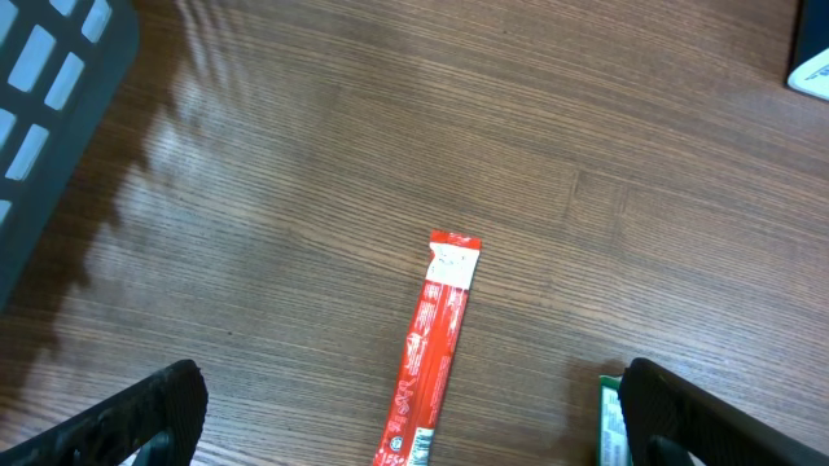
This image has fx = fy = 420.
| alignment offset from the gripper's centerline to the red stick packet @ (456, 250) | right: 2.5 centimeters, down: 4.8 centimeters |
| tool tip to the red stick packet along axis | 15.2 centimeters |
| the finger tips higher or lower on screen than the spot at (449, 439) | higher |
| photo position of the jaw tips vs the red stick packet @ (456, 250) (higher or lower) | lower |
